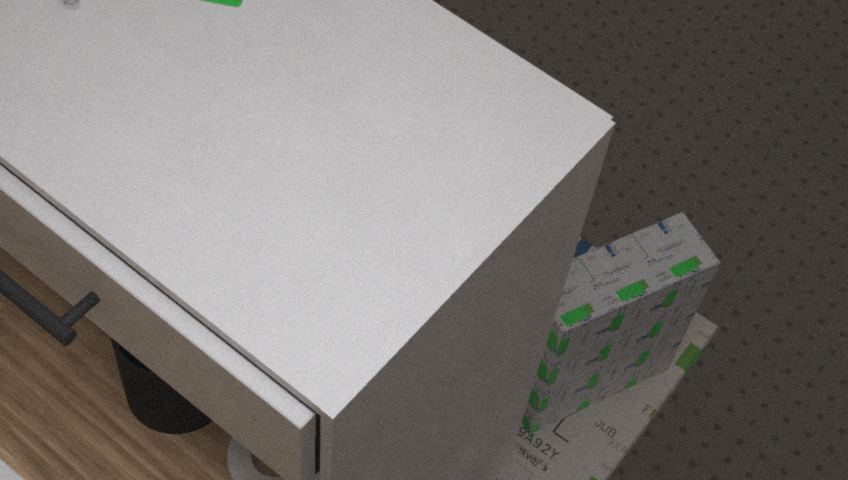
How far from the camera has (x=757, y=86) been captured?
7.697 ft

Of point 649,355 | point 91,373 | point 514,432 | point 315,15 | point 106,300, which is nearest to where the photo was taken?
point 106,300

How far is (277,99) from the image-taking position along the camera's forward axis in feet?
2.65

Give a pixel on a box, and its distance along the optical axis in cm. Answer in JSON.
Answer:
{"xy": [620, 318], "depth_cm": 113.8}

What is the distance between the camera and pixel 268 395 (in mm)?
707

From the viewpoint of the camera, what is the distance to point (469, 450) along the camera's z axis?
1055 mm

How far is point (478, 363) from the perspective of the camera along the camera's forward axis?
0.90 m

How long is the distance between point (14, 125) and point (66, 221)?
0.07 meters

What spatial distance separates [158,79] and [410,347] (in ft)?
0.78

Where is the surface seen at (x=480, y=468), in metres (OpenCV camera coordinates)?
(0.050, 0.201, 1.145)

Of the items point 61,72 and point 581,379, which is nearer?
point 61,72

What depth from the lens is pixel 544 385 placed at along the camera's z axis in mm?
1183

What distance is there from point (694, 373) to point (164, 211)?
139.9 centimetres

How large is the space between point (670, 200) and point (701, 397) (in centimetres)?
36.8

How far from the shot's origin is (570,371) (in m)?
1.18

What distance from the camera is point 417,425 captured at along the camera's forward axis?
85.6 centimetres

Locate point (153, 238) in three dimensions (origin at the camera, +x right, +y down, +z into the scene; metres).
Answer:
(-0.155, -0.001, 0.744)

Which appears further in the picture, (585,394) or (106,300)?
(585,394)
